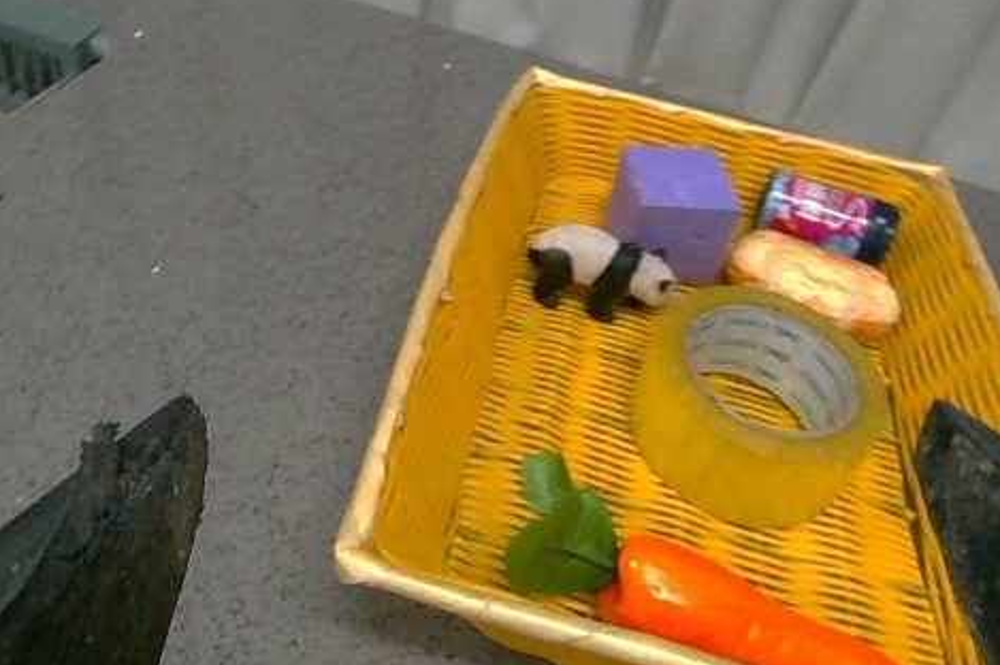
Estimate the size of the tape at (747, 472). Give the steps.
Real size ≈ 10.3 cm
Opposite edges: (654, 337), (849, 474)
Apparent size = √((849 − 654)² + (474 − 337)²) = 238 px
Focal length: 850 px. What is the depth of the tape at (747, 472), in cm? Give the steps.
Distance = focal length × real size / apparent size = 850 × 10.3 / 238 = 36.8 cm
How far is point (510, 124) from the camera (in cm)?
51.7
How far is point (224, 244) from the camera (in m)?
0.489
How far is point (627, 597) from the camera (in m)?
0.321
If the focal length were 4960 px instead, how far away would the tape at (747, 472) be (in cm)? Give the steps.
Distance = focal length × real size / apparent size = 4960 × 10.3 / 238 = 214.7 cm
